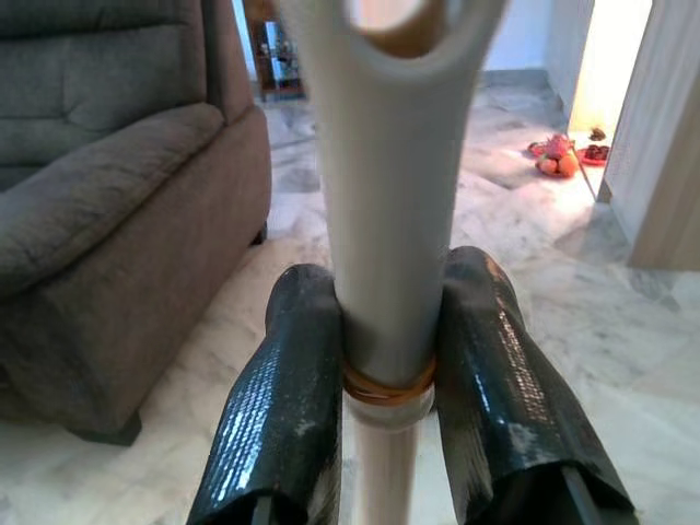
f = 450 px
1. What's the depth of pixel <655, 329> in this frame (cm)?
Roughly 109.9 centimeters from the viewpoint.
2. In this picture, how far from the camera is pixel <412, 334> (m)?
Depth: 0.082 meters.
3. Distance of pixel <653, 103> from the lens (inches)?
About 47.8 inches.
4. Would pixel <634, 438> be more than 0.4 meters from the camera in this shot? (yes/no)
Yes.
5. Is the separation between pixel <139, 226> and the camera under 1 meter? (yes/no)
Yes.
